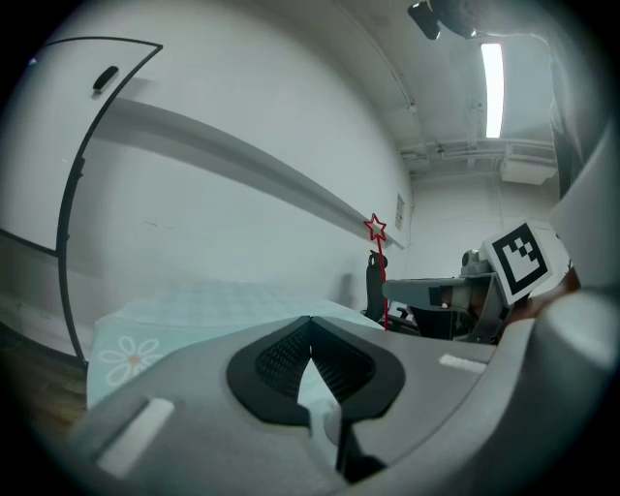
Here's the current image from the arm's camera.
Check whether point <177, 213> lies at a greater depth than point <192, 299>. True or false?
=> True
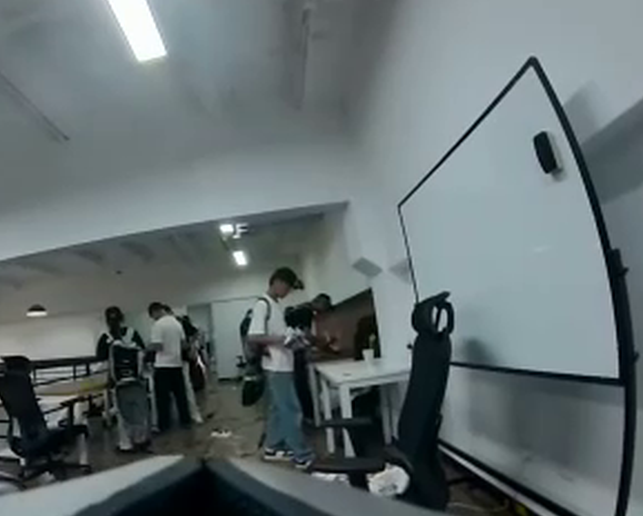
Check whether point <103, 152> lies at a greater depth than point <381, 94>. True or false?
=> True
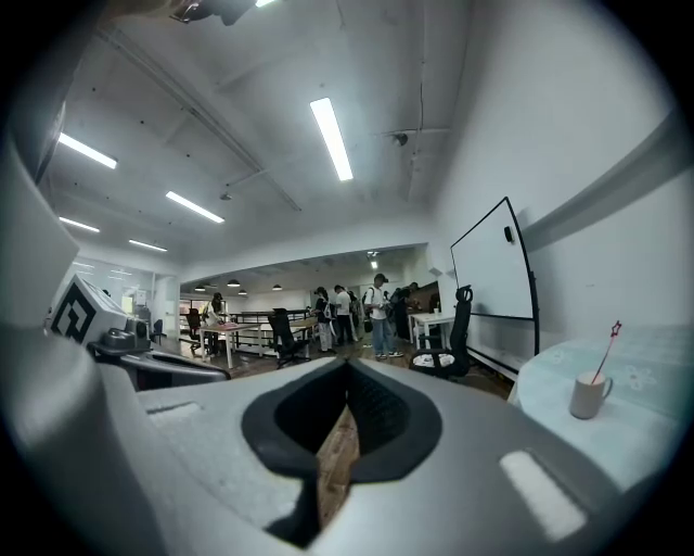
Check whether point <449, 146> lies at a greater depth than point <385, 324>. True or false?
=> False
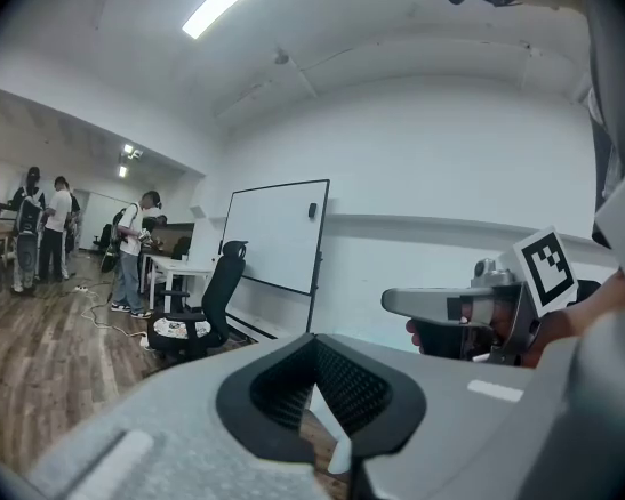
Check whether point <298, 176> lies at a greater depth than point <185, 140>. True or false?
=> False
